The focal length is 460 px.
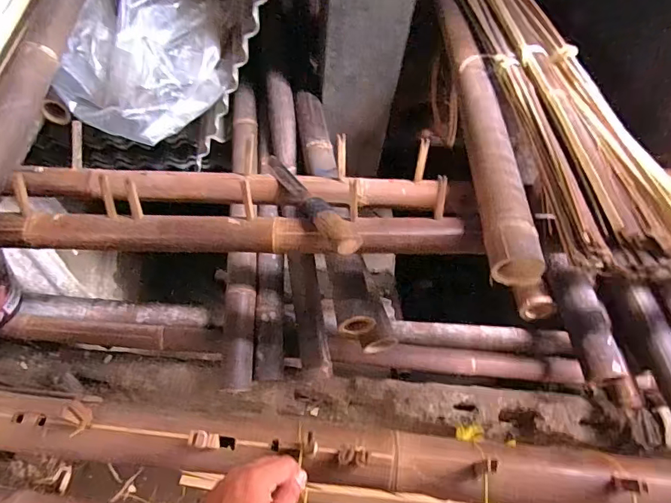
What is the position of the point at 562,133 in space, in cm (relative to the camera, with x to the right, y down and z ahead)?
(36.6, -19.0, 75.0)

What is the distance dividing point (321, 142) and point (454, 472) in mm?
808

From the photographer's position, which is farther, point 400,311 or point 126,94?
point 400,311

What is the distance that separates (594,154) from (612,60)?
81.2 centimetres

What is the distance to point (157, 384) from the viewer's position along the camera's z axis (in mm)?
1200

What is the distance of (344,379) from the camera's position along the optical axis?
4.078 feet

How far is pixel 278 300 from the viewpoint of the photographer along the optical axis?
1.16 meters

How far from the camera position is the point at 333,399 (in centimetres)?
126.5

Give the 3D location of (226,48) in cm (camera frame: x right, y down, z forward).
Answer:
(-25.4, -47.1, 105.5)

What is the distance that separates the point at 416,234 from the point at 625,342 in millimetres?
738

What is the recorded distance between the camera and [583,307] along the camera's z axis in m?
1.12

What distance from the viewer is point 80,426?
0.53m

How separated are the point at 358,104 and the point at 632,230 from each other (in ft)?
2.65

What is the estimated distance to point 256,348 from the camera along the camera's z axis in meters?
1.10

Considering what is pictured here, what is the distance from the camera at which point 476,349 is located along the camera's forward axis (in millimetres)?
1243

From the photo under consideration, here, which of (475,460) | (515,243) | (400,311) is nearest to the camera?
(475,460)

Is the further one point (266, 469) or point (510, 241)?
point (510, 241)

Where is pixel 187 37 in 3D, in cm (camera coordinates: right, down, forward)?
(-34.3, -49.4, 104.6)

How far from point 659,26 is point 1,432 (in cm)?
158.1

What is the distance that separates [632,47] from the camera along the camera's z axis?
4.113 feet

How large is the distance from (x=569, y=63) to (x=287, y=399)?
101.1cm

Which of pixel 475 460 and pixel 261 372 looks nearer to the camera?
pixel 475 460

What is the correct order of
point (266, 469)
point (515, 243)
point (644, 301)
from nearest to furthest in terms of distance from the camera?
point (266, 469)
point (515, 243)
point (644, 301)
